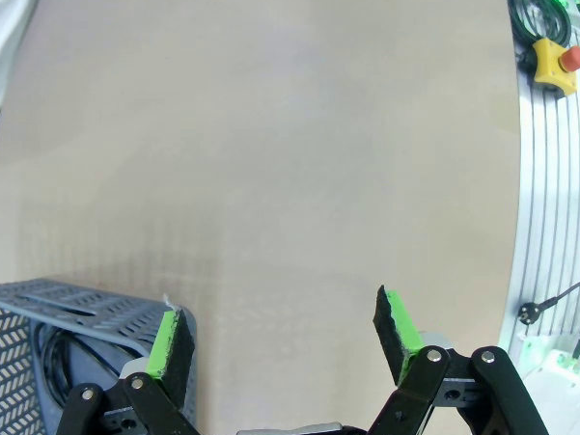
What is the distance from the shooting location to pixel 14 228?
0.308 m

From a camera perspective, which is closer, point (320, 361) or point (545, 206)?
point (320, 361)

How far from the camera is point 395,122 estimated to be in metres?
0.311

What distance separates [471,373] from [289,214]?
9.24 inches

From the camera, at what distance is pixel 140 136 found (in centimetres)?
31.0

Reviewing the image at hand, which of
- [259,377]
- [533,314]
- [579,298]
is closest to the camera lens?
[259,377]

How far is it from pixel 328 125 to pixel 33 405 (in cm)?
45.6

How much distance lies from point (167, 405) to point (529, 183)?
0.562m

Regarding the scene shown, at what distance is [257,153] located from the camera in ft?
1.018

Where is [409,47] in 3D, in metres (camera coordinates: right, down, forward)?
(0.121, -0.172, 0.312)

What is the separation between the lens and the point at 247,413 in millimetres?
309

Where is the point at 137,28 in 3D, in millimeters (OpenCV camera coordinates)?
(-161, -201, 310)

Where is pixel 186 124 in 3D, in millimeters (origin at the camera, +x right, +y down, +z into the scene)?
(-96, -87, 310)

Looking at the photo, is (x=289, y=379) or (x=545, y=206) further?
(x=545, y=206)

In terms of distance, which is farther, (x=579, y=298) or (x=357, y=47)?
(x=579, y=298)

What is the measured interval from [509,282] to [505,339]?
0.218 metres

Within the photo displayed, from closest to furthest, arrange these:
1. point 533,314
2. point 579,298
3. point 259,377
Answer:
point 259,377
point 533,314
point 579,298

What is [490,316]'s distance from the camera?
0.311 metres

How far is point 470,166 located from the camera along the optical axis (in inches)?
12.26

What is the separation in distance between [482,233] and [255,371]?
25.8 cm

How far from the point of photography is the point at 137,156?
310 mm

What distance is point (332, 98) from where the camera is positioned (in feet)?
1.021

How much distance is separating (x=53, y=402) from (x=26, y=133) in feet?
1.030
